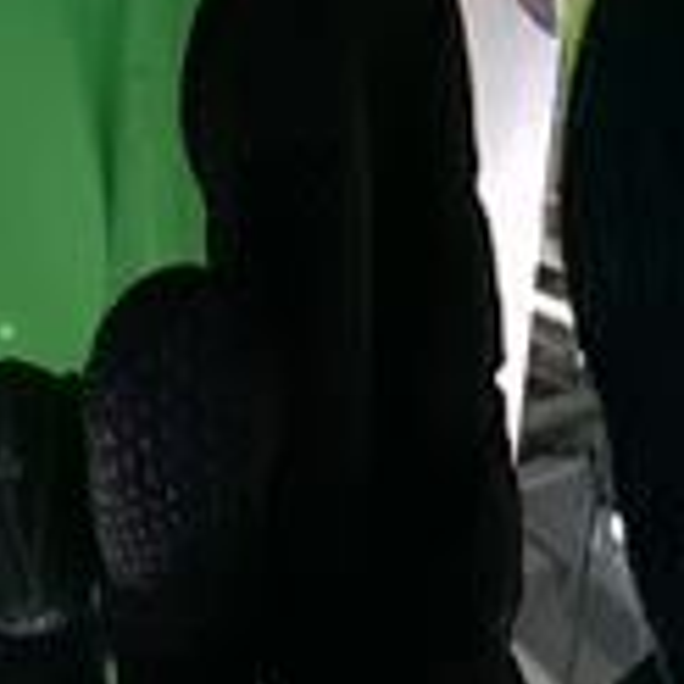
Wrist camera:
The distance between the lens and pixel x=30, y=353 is 1166 mm.
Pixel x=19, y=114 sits 1098 mm from the camera.
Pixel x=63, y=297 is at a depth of 1200 mm.
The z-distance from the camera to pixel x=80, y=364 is 1237 mm.
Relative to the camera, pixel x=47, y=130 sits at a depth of 1136 mm.
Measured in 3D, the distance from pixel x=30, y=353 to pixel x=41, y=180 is 191 mm.
